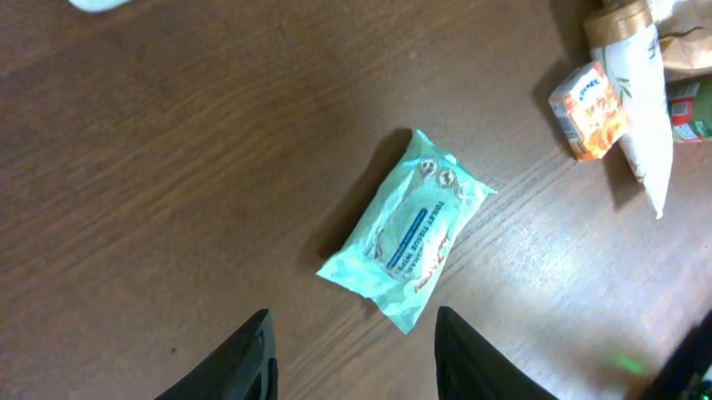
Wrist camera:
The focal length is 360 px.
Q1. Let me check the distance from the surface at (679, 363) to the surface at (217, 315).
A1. Approximately 55.8 centimeters

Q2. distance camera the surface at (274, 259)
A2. Approximately 24.3 centimeters

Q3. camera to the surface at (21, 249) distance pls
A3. Approximately 19.0 centimeters

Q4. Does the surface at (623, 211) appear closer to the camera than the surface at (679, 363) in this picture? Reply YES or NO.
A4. YES

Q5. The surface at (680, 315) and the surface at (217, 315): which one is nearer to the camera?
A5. The surface at (217, 315)

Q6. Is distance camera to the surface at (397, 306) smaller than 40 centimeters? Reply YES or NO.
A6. YES

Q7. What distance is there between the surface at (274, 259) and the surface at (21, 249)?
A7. Approximately 13.4 centimeters

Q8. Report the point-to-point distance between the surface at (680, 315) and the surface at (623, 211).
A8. Approximately 18.2 centimeters

